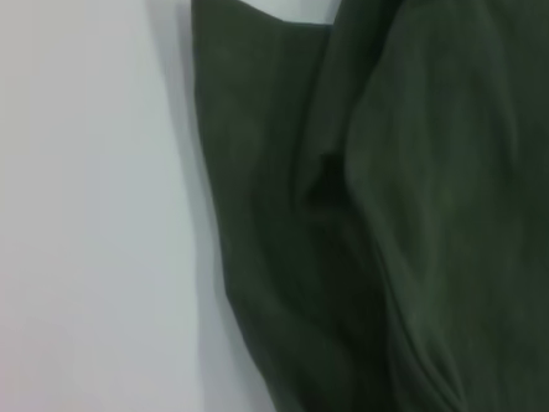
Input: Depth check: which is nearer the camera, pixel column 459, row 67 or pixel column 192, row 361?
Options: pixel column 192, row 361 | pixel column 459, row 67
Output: pixel column 192, row 361
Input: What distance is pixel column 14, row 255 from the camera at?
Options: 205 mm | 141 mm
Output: 205 mm
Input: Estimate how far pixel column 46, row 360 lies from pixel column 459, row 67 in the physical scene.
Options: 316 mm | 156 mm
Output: 156 mm
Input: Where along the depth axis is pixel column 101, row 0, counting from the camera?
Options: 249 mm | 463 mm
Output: 249 mm
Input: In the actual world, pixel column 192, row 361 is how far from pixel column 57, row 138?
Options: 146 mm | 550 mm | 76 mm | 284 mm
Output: 76 mm
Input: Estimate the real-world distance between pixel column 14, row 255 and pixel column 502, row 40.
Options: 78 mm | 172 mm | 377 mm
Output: 172 mm
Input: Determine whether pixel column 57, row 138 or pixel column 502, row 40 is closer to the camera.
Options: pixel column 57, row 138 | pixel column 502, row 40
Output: pixel column 57, row 138
